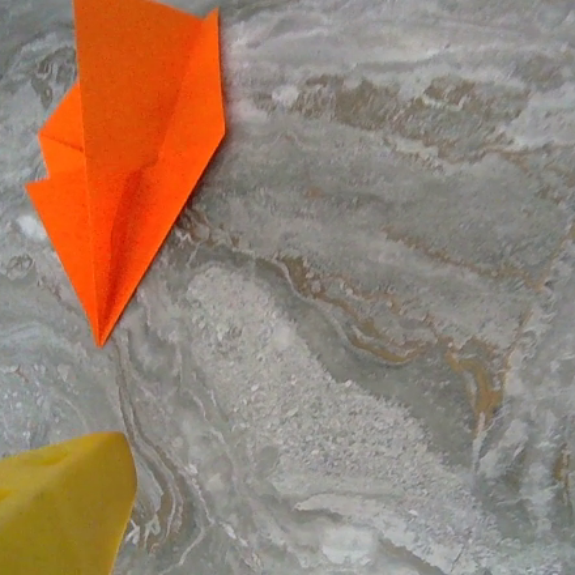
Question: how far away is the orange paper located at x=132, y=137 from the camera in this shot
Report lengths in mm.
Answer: about 286 millimeters

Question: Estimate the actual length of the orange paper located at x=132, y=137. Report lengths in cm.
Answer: about 18.8 centimeters

